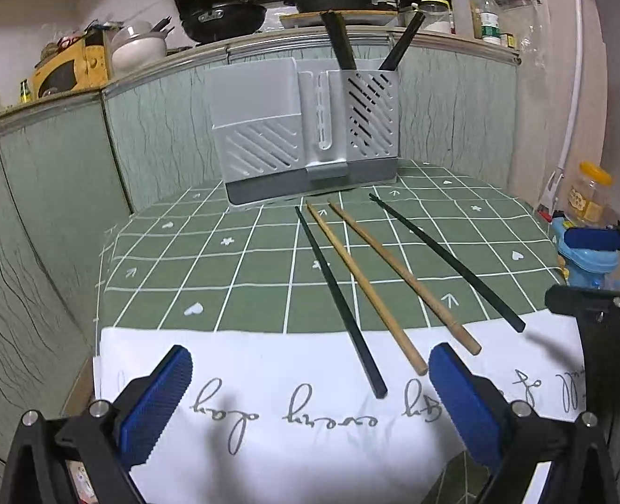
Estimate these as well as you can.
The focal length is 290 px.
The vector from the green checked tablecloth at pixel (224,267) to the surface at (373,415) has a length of 17.8 cm.
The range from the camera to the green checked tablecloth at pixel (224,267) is 25.0 cm.
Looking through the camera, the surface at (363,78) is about 30.5 cm away.
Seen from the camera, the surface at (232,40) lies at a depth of 62.2 cm.
